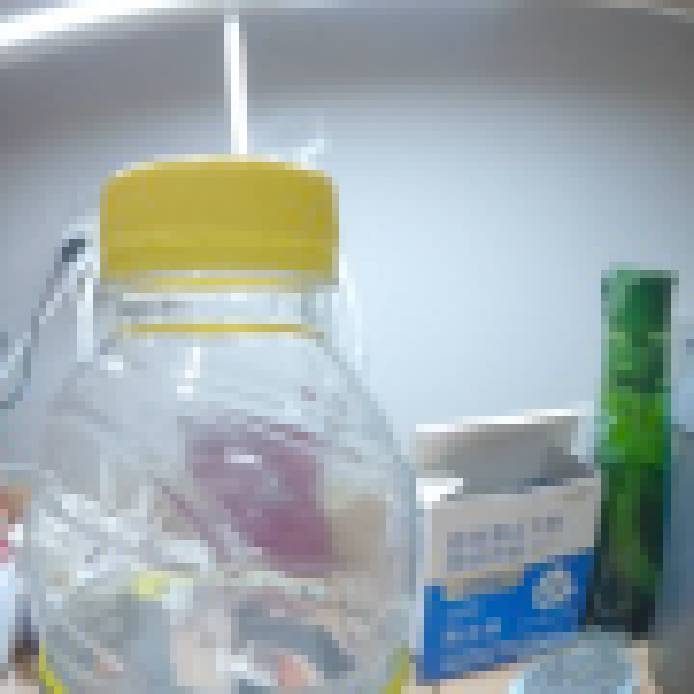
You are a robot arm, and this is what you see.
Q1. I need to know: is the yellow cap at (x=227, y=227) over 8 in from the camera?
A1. No.

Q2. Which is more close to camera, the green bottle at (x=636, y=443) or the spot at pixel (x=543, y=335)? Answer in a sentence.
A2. In this photo, of the green bottle at (x=636, y=443) and the spot at pixel (x=543, y=335), the one closer to the camera is the green bottle at (x=636, y=443).

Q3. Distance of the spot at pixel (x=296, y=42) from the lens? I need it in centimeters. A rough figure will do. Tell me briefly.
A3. The spot at pixel (x=296, y=42) sits 59 cm from the camera.

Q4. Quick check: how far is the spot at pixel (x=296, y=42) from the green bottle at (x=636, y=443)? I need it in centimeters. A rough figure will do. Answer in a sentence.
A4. The straight-line distance between the spot at pixel (x=296, y=42) and the green bottle at (x=636, y=443) is 45 cm.

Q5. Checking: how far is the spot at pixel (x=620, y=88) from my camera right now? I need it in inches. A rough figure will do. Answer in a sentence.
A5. From where the picture was taken, the spot at pixel (x=620, y=88) is about 22 in away.

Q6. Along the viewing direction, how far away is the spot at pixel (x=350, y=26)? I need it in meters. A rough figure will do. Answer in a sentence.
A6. The spot at pixel (x=350, y=26) is at a depth of 0.58 m.

